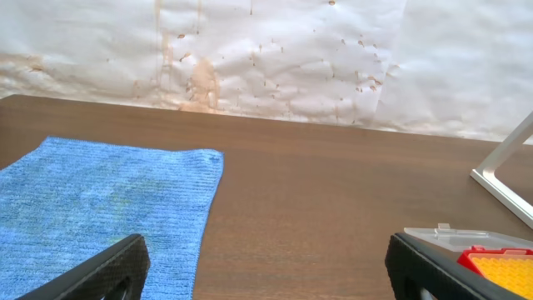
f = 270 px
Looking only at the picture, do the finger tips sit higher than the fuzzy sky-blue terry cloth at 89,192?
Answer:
No
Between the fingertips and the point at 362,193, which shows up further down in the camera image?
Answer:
The fingertips
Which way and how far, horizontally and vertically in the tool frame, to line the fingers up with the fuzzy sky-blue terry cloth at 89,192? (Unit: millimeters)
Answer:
Left: 237 mm; down: 130 mm
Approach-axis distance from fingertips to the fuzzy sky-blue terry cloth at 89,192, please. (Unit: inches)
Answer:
7.9 in
